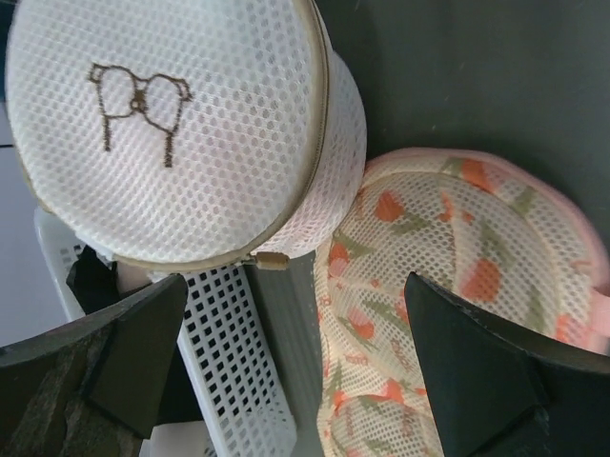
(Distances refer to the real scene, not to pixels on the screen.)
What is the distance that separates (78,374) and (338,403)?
25.2cm

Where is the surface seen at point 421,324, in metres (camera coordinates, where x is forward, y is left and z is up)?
(0.129, -0.041, -0.032)

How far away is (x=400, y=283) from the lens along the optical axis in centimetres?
20.6

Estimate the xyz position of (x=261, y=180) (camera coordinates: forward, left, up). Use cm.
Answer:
(15.6, 1.8, 2.1)

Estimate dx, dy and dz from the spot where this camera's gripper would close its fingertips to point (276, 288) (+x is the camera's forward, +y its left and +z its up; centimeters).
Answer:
(20.0, 2.2, -3.3)

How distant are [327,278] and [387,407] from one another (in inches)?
3.87

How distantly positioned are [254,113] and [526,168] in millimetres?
144

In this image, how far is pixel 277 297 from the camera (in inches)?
13.82

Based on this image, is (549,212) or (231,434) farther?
(231,434)

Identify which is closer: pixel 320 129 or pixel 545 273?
pixel 320 129

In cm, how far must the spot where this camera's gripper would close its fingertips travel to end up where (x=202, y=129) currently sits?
7.4

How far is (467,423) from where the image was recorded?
95 millimetres

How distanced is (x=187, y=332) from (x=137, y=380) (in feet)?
0.553

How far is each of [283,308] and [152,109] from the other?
0.765 ft

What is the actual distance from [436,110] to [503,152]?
4.5 cm

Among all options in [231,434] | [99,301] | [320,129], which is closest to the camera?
[320,129]

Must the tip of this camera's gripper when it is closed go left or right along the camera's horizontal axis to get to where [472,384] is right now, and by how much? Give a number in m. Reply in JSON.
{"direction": "right", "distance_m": 0.045}

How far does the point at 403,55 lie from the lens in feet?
0.716

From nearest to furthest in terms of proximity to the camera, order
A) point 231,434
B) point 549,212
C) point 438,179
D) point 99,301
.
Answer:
1. point 549,212
2. point 438,179
3. point 231,434
4. point 99,301

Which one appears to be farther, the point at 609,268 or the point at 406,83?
the point at 406,83

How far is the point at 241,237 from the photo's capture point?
0.545 feet

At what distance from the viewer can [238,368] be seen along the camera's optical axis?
1.046ft

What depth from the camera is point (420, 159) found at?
0.205 meters

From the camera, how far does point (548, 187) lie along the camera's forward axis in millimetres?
174

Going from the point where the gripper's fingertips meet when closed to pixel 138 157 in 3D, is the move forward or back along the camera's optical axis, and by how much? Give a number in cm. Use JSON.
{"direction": "forward", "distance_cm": 1.9}

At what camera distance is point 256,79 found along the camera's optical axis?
5.65 inches

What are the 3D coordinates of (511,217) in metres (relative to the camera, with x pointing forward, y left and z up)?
(0.176, -0.098, 0.007)
